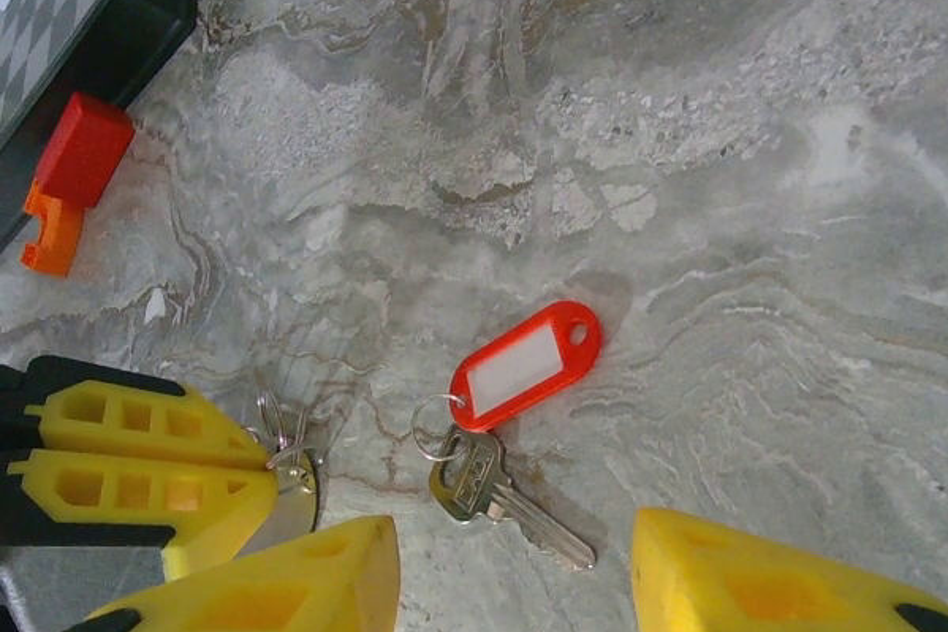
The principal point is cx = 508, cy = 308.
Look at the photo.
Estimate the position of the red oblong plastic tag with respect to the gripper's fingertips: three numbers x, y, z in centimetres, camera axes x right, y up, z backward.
0.9, 2.4, -6.4
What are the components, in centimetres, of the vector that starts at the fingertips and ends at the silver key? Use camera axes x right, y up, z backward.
-0.8, -1.1, -6.7
